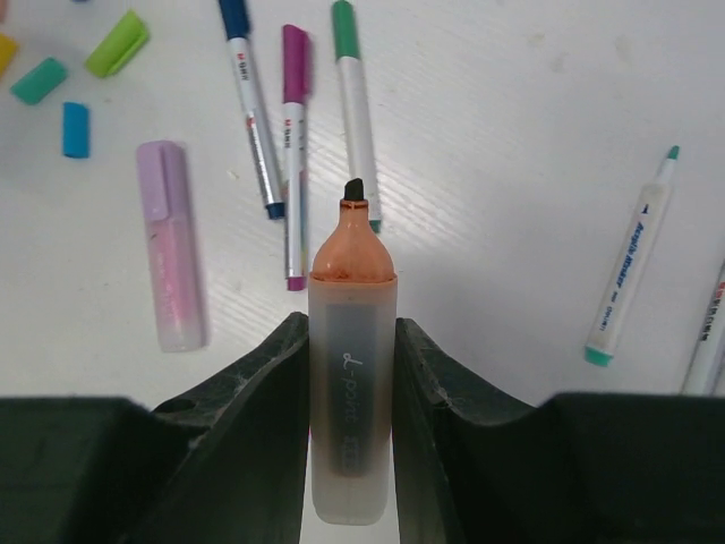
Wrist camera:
In the actual world, the spot at pixel <583, 305> is how far from the spot at pixel <273, 512> (centimeters)?
Best guess: 19.7 cm.
From this vantage point, how far off is the spot at pixel <24, 201> (centimeters)?
Roughly 26.7 cm.
From where this photo was taken, how far away is the spot at pixel <350, 397> (centimeters)?
The spot at pixel <350, 397> sits about 11.9 cm away.
Which is farther from the spot the photo was taken from, the spot at pixel <235, 70> or the spot at pixel <322, 458>?
The spot at pixel <235, 70> is further.
